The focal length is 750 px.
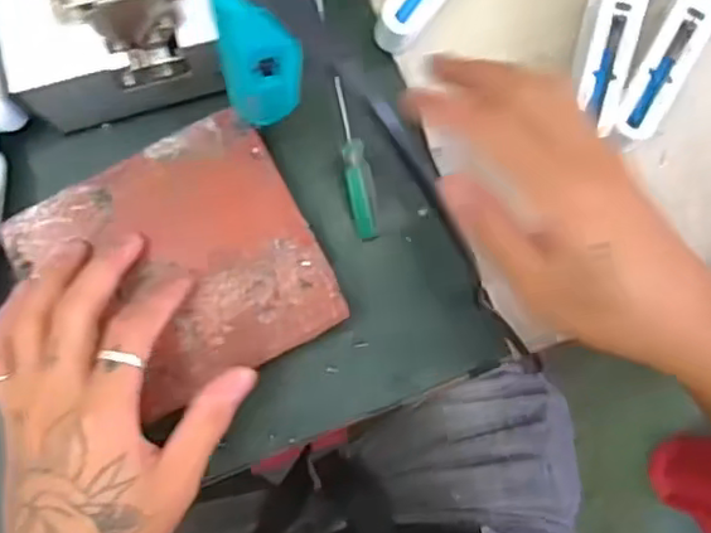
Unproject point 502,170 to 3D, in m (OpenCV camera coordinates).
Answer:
(0.070, -0.044, 0.361)

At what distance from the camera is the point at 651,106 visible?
42.3cm

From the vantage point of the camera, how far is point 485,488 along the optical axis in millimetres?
579

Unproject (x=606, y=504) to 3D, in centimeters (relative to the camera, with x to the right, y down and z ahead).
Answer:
(41.9, 40.1, 123.3)

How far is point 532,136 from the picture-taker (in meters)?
0.355

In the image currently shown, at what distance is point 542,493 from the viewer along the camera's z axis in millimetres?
590

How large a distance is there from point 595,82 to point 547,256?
12.5 cm

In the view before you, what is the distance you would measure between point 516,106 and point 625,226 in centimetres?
7.7

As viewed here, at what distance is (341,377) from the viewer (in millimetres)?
432

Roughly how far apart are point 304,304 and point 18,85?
177mm

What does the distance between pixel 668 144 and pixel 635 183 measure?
0.457 ft

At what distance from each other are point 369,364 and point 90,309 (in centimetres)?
16.5

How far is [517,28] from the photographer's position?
1.515 feet

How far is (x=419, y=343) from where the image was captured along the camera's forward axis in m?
0.449

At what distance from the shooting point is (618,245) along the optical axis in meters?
0.332

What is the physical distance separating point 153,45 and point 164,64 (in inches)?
0.42

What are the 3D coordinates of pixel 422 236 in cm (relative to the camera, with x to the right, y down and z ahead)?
(4.0, -1.6, 45.5)

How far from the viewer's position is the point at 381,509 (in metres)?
0.564
